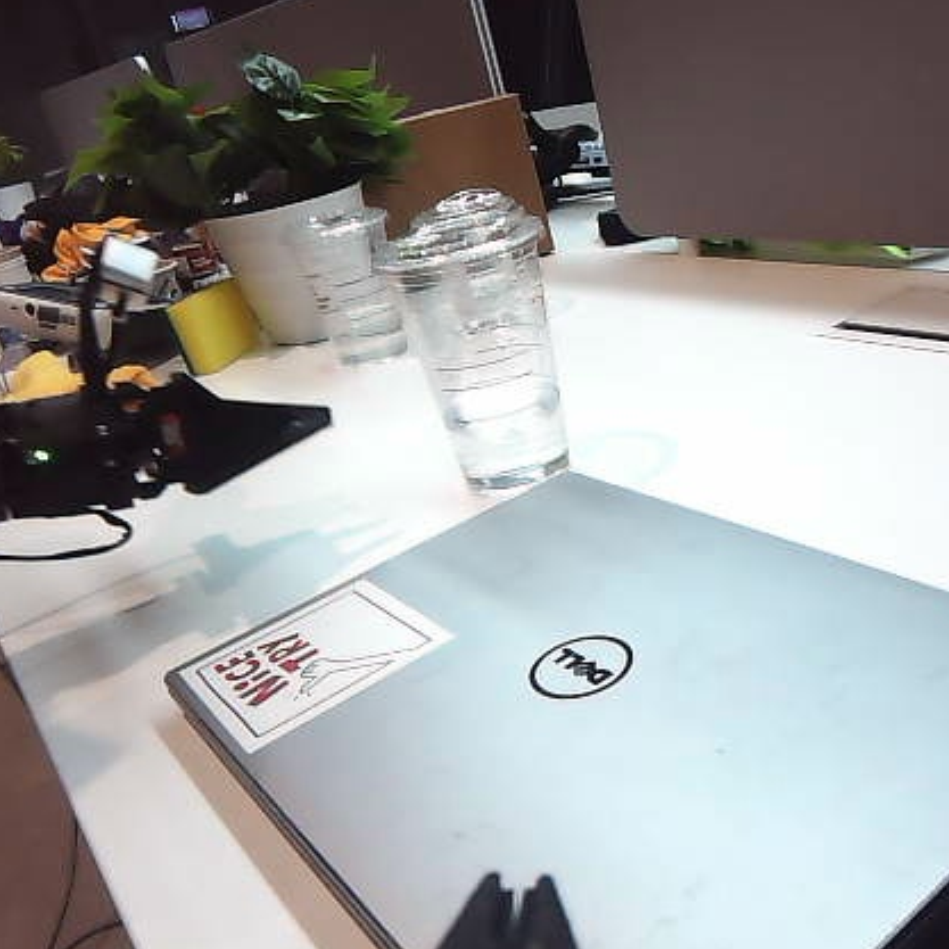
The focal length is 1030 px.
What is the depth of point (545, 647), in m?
0.406
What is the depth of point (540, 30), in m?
1.284
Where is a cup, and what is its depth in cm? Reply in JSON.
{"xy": [460, 274], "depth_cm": 53.1}
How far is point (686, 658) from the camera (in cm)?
38.0
